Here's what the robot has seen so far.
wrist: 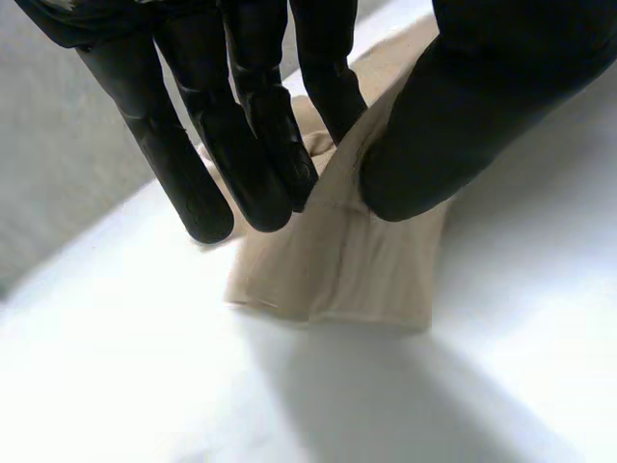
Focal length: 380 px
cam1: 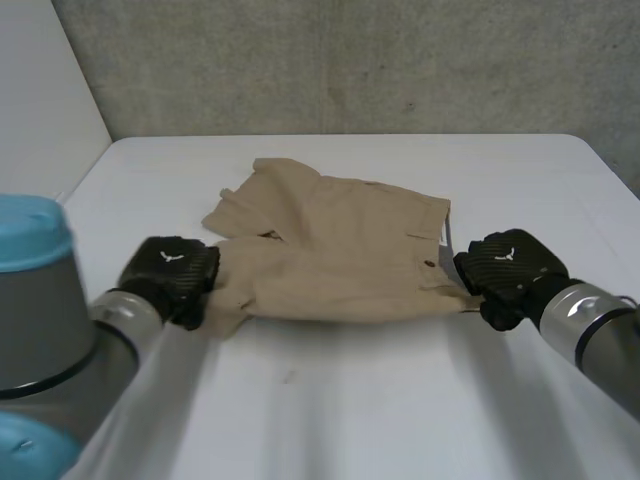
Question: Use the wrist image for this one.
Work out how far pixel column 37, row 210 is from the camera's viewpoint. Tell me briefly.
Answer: Estimated at 635 millimetres.

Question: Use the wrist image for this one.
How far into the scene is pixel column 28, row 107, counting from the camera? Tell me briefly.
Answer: Roughly 578 millimetres.

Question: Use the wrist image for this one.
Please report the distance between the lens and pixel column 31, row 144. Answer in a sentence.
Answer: Its depth is about 596 millimetres.

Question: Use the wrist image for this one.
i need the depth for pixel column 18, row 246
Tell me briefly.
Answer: Roughly 642 millimetres from the viewpoint.

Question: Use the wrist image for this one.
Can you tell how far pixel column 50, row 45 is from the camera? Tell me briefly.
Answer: Somewhere near 564 millimetres.

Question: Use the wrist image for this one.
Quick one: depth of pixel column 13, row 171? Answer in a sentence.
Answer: It's 599 millimetres away.

